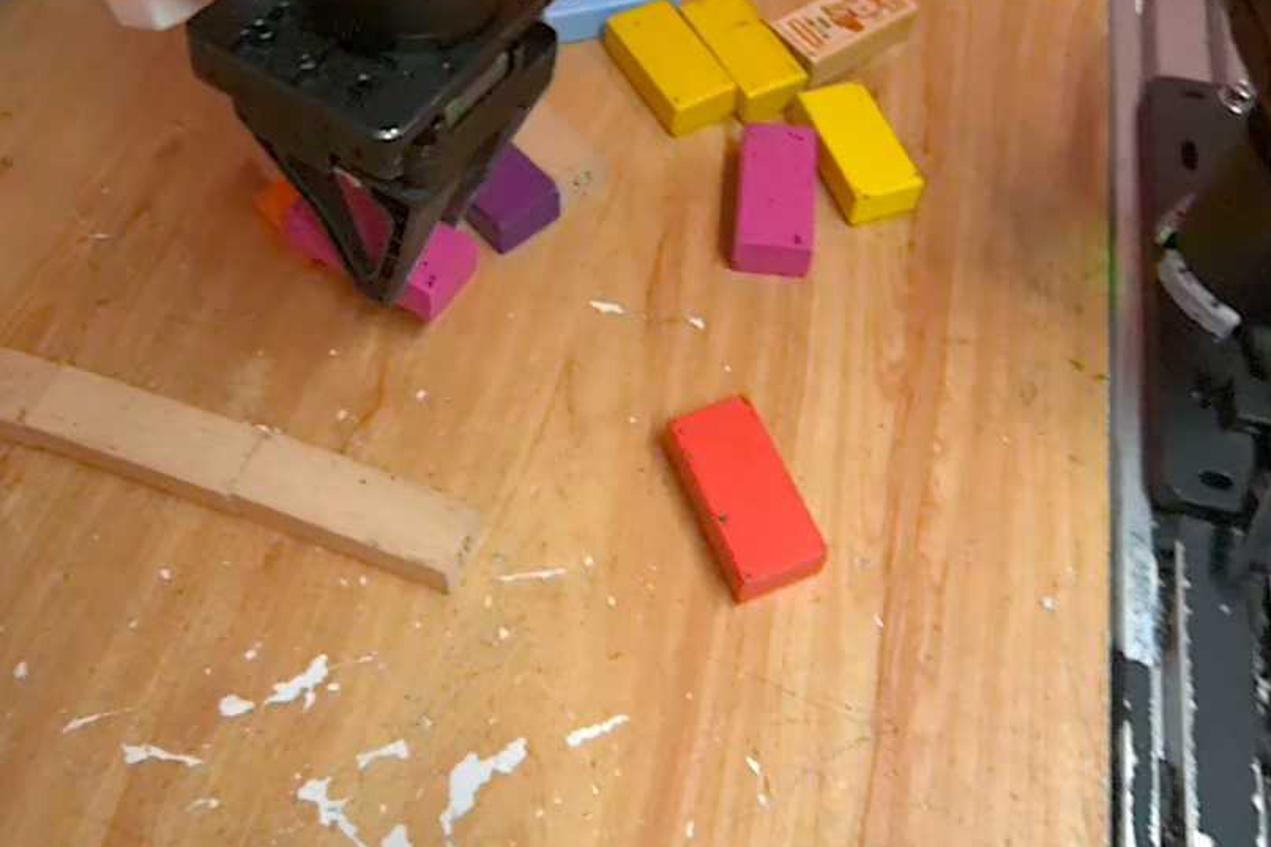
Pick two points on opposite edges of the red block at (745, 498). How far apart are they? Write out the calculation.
Actual size ≈ 6.1 cm
Opposite edges: (703, 409), (787, 584)
Apparent size = sqrt((787 - 703)^2 + (584 - 409)^2) = 194 px
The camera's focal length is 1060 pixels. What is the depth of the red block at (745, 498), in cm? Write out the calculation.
Distance = focal length * actual size / apparent size = 1060 * 6.1 / 194 = 33.3 cm
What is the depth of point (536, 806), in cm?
30.2
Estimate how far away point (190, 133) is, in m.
0.433
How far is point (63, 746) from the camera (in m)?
0.308
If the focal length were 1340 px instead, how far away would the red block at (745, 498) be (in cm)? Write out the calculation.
Distance = focal length * actual size / apparent size = 1340 * 6.1 / 194 = 42.1 cm
